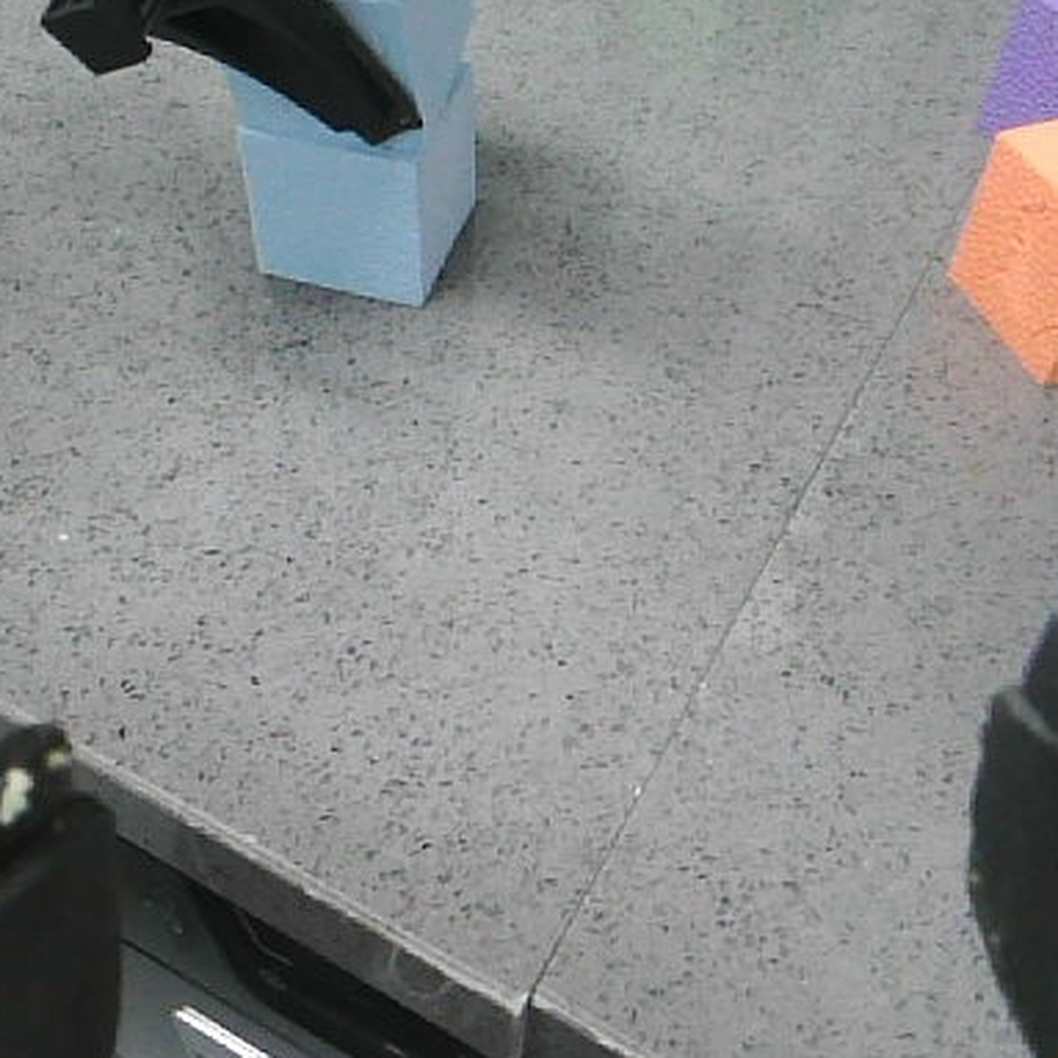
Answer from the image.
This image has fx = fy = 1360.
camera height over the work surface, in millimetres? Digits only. 310
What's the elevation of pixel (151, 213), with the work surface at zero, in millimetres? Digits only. 0
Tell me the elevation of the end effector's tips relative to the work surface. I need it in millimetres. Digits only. 202
